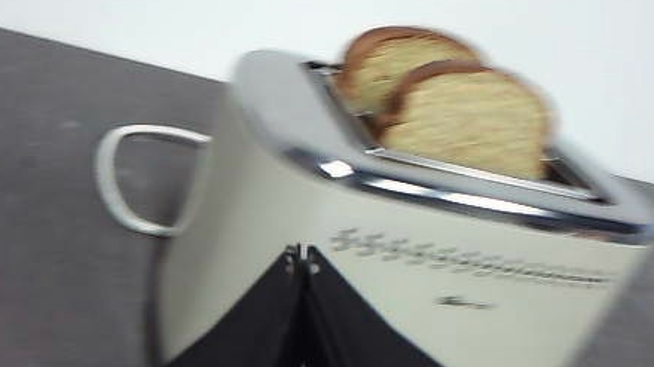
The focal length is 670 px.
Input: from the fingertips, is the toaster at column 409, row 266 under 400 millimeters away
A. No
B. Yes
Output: B. Yes
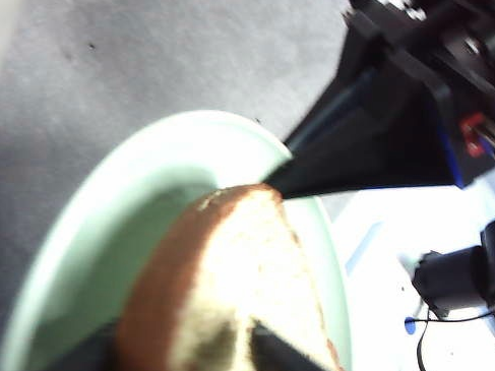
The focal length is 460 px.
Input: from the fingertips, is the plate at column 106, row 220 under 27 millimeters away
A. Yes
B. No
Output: B. No
